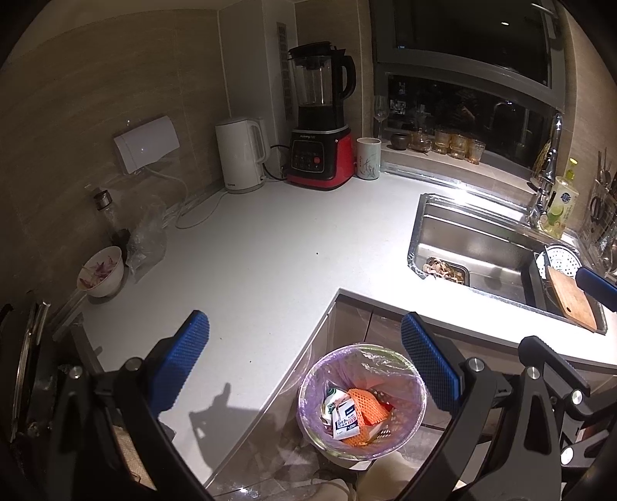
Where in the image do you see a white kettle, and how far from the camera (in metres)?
(241, 154), 0.707 metres

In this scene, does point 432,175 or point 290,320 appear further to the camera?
point 432,175

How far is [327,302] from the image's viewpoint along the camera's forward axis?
0.417m

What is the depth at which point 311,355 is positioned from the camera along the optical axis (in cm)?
44.4

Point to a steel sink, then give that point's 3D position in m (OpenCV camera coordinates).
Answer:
(482, 247), at (0.635, -0.013, 0.673)

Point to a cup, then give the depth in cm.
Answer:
[368, 158], 74.0 cm

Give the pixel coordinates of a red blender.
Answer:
(320, 120)

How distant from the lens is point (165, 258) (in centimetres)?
55.3

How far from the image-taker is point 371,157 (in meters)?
0.738

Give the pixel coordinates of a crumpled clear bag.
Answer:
(147, 239)

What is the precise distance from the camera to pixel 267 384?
30.8 cm

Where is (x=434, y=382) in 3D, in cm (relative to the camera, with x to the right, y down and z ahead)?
(5.1, 5.1, 7.1)

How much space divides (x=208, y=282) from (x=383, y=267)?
37.0 centimetres

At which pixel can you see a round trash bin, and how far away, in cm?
[309,393], 43.0 cm

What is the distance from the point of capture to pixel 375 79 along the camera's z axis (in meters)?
0.755

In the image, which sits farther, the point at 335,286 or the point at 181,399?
the point at 335,286

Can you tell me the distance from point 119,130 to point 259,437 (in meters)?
0.770

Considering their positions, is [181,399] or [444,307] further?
[444,307]

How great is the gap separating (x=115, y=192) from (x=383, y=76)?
1026 mm

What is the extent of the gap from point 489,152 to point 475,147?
0.110 meters

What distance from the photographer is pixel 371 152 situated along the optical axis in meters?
0.724

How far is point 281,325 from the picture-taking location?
38.8 cm

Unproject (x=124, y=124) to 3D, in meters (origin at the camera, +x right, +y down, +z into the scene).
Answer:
(-0.488, -0.344, 0.438)
